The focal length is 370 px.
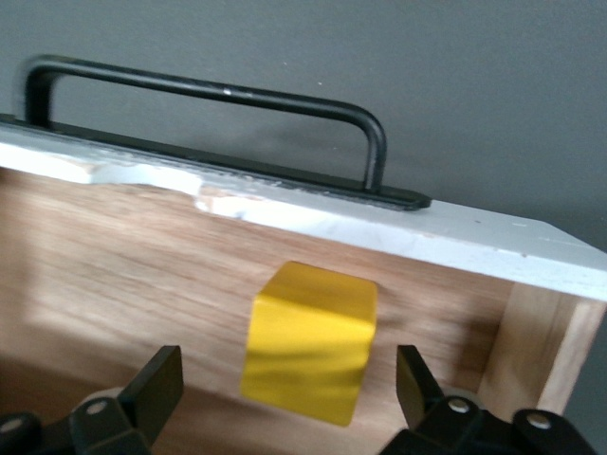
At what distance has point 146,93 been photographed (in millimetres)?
303

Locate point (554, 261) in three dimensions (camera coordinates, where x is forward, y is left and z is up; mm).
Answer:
(104, -71, -9)

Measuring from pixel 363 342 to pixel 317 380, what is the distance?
0.027 m

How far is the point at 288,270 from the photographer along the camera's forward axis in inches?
7.07

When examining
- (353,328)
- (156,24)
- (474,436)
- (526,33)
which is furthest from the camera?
(156,24)

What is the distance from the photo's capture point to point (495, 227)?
0.139 m

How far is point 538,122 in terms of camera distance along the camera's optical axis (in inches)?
10.17

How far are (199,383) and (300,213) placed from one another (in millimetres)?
155

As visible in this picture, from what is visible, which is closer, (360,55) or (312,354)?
(312,354)

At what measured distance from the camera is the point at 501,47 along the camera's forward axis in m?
0.251

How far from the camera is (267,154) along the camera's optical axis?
298mm

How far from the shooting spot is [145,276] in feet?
0.681

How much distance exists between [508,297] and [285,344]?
0.109 meters

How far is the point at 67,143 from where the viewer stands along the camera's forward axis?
146 mm

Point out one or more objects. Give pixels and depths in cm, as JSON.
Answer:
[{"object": "yellow block", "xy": [309, 343], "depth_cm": 14.9}]

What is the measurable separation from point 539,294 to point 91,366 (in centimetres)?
25.2

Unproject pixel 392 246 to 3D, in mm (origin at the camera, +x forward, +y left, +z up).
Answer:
(111, -26, -5)

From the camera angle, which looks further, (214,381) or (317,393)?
(214,381)
